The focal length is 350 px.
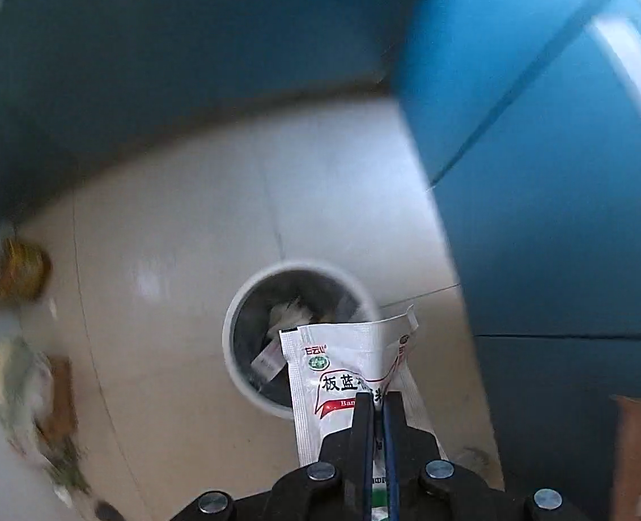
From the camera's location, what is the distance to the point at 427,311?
2.634 feet

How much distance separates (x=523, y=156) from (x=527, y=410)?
0.436 metres

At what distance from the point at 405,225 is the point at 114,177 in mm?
818

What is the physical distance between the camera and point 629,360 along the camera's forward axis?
25.1 cm

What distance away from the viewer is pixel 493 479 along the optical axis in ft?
2.284

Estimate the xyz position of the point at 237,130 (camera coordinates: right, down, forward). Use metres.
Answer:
(-0.231, -0.353, 0.877)

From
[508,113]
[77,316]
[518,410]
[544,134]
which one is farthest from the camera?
[77,316]

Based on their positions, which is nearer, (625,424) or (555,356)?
(625,424)

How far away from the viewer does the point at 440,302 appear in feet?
2.651

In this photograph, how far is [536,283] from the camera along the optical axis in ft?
1.395

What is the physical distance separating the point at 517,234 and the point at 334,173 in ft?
1.688

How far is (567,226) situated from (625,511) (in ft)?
1.199

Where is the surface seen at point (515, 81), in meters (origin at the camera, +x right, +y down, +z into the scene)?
(0.237, -0.244, 0.354)

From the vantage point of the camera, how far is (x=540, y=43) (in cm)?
28.0

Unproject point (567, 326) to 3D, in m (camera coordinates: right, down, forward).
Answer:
(0.322, 0.080, 0.365)

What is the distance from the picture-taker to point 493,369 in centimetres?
61.8

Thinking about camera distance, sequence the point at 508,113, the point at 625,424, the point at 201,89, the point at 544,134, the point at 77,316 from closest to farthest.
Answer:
1. the point at 625,424
2. the point at 544,134
3. the point at 508,113
4. the point at 201,89
5. the point at 77,316

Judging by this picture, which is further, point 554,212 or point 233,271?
point 233,271

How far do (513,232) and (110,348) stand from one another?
0.930 m

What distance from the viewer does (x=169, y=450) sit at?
72.1cm

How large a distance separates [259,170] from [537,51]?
0.689 meters

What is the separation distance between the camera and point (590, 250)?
30.2 cm

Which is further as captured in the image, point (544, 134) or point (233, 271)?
point (233, 271)
